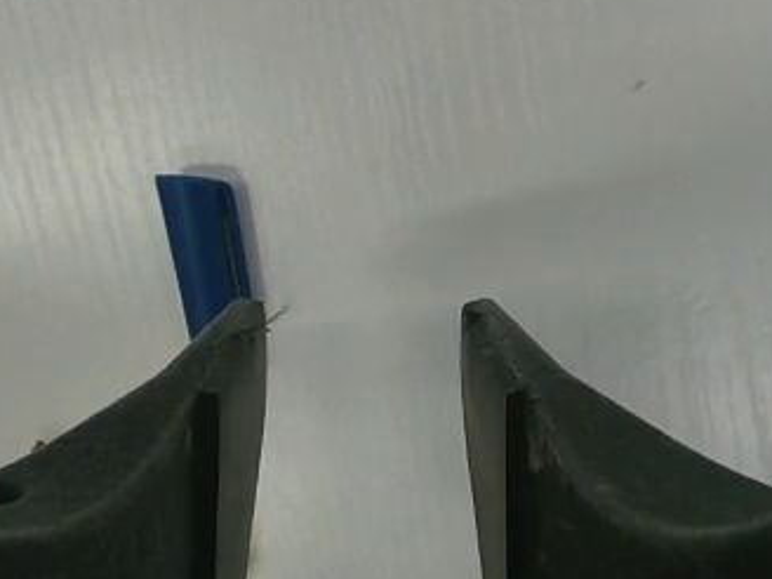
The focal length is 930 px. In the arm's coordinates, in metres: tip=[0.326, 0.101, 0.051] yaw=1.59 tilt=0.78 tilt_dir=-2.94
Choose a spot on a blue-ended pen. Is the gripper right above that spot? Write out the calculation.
Blue-ended pen: at (203, 227)
Where the gripper would land: (397, 275)
Error right in the picture ≈ -0.038 m
Error up in the picture ≈ 0.011 m
Picture right, in the arm's axes = (cos(yaw), sin(yaw)) = (cos(1.59), sin(1.59)) = (-0.019, 1.000)
Picture up, in the arm's axes = (-sin(yaw), cos(yaw)) = (-1.000, -0.019)
Move = error right * picture right + error up * picture up = -0.038 * (-0.019, 1.000) + 0.011 * (-1.000, -0.019) = (-0.010, -0.038) m
Target = tip + move = (0.326, 0.101) + (-0.010, -0.038) = (0.316, 0.063) m
Distance to move = sqrt((-0.010)^2 + (-0.038)^2) = 0.039 m
Lined up (within 0.02 m)? 0.039 >= 0.02, so no
